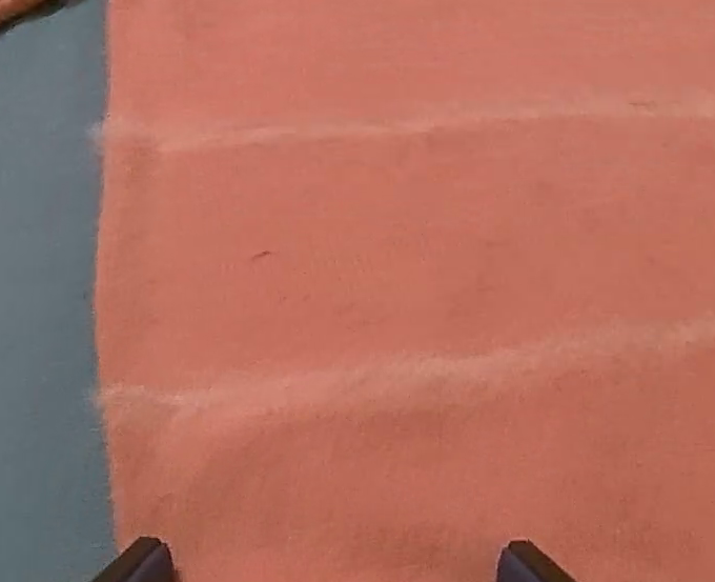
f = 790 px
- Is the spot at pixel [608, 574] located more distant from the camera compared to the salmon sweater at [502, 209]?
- nope
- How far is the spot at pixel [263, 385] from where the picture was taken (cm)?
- 17.9 centimeters
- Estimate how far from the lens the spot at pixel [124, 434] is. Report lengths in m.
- 0.167 meters
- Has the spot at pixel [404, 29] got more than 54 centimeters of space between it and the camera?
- nope
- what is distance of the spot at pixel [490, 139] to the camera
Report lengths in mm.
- 234 millimeters
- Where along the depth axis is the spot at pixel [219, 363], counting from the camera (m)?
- 0.182 meters
